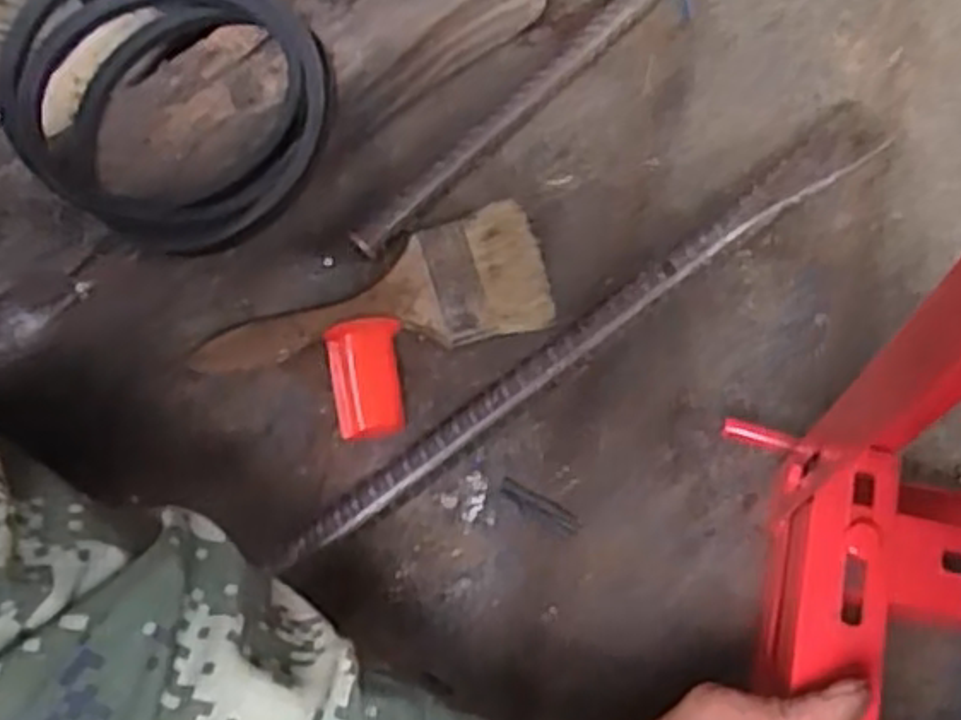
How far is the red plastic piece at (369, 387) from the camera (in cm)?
52.2
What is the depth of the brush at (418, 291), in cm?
53.3
